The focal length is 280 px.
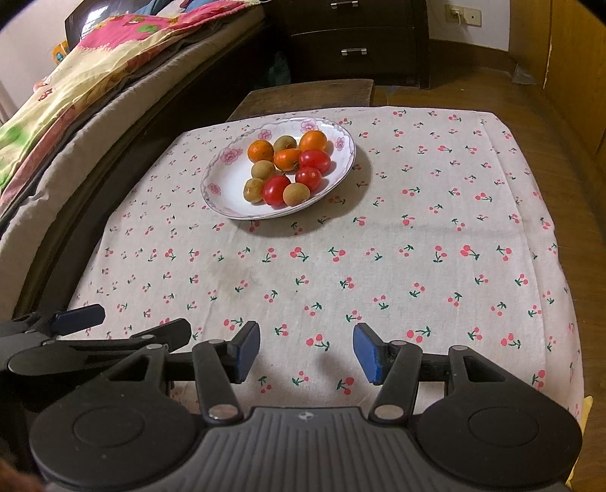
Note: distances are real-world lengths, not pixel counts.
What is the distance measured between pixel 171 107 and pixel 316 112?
0.316m

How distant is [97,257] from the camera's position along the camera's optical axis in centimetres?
33.2

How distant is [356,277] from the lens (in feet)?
0.794

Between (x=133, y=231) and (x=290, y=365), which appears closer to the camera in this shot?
(x=290, y=365)

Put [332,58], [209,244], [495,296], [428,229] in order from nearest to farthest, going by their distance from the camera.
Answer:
[495,296] < [428,229] < [209,244] < [332,58]

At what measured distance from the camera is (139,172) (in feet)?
1.391

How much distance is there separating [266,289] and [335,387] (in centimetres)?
10.9

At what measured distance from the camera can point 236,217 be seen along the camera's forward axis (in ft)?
0.864

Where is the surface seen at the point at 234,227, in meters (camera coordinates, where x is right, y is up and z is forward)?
(-0.080, 0.040, 0.307)

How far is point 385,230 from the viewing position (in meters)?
0.259

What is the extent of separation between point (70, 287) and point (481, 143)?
0.609 m

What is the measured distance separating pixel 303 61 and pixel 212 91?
0.504 m

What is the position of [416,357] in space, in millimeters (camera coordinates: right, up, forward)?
(37, -31, 85)

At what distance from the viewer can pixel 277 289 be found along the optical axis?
0.834 feet

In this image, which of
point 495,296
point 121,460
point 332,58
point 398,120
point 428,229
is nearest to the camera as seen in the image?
point 121,460

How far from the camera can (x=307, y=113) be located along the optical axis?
400 mm

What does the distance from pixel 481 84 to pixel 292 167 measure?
1105 millimetres

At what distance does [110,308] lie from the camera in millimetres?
287

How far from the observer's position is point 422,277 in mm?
227

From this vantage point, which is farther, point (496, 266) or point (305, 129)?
point (305, 129)

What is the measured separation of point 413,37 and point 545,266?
939 mm

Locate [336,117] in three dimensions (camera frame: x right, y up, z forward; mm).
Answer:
(44, 212, 372)

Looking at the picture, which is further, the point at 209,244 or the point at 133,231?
the point at 133,231
